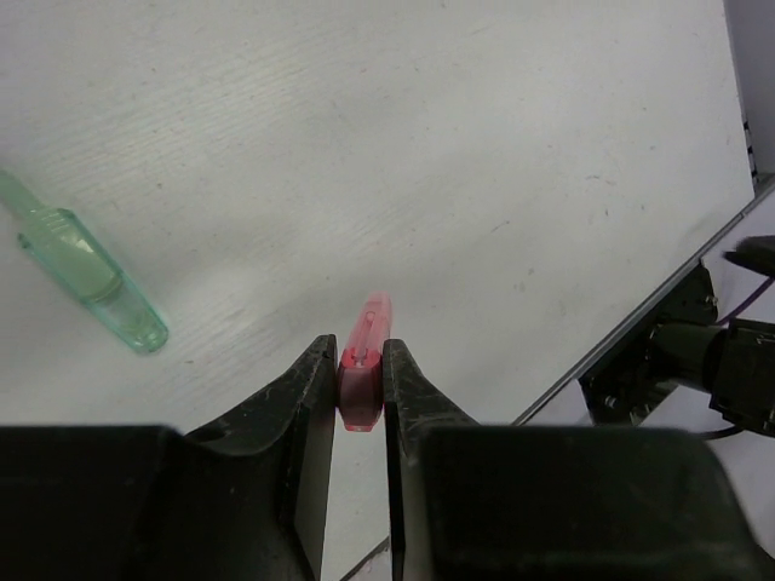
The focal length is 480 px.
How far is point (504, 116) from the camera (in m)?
0.354
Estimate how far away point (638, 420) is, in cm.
48.9
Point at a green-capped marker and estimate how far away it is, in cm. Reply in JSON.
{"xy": [55, 236], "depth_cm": 22.4}
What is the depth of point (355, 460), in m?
0.336
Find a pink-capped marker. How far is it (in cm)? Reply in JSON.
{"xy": [359, 398], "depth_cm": 13.2}
